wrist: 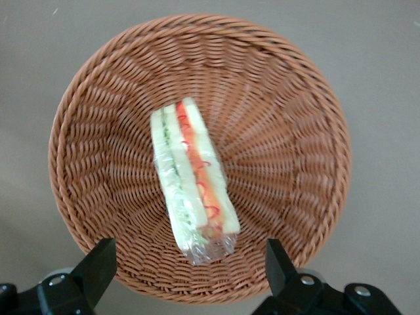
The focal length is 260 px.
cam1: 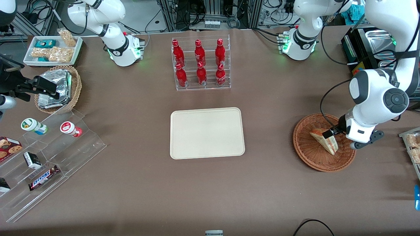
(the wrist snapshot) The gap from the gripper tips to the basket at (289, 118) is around 17.5 cm.
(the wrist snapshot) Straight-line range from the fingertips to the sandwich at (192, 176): 6.6 cm.
